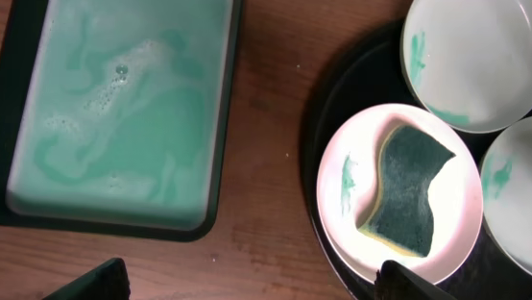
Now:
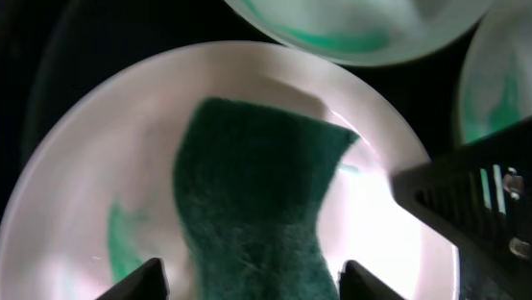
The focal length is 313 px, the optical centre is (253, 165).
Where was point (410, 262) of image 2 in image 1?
[459, 220]
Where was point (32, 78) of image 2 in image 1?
[326, 95]
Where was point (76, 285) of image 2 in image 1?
[329, 181]
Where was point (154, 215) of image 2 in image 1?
[360, 164]
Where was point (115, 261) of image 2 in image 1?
[343, 177]
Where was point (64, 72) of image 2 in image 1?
[339, 97]
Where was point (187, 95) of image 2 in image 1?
[389, 121]
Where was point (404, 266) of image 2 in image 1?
[456, 221]
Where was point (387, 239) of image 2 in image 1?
[450, 207]
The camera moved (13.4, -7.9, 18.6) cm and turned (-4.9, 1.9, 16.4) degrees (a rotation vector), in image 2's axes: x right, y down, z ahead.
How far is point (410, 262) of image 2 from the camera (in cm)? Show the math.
Match in image 1: (459, 220)
Lens distortion: small
Without the rotation = (459, 220) rotated by (4.9, -1.9, -16.4) degrees = (447, 135)
Parallax in y = 135 − 262 = -127 px
Pixels from centre = 135 − 165 = -30 px
Depth = (focal length × move down − pixels from centre × move ahead) / parallax = (313 × (-7.9) − (-30) × 18.6) / (-127) = (-2472.7 − (-558)) / (-127) = -1914.7 / (-127) = 15.1 cm
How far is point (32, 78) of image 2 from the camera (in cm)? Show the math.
Match in image 1: (326, 95)
Lens distortion: small
Without the rotation = (326, 95) rotated by (4.9, -1.9, -16.4) degrees = (290, 50)
Parallax in x = 290 − 32 = 258 px
Pixels from centre = 290 − 253 = 37 px
Depth = (focal length × move right − pixels from centre × move ahead) / parallax = (313 × 13.4 − 37 × 18.6) / 258 = (4194.2 − 688.2) / 258 = 3506 / 258 = 13.6 cm
